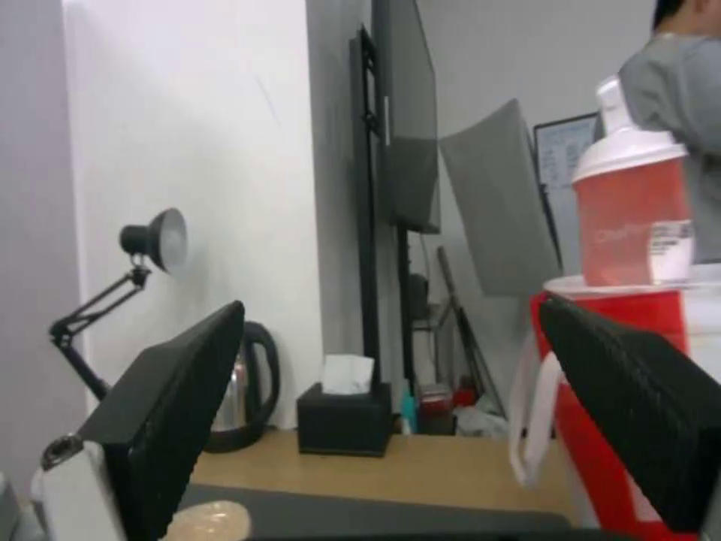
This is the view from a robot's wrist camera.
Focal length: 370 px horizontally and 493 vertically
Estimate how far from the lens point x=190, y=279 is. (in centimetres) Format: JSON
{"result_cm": 105.5}

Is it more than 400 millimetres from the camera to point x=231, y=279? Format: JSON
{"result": true}

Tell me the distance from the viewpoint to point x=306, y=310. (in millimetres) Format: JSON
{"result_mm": 947}

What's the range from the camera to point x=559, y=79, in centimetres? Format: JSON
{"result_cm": 256.0}

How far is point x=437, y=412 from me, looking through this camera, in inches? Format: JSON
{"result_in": 53.0}

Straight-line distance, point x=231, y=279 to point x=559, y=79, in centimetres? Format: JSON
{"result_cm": 255.7}

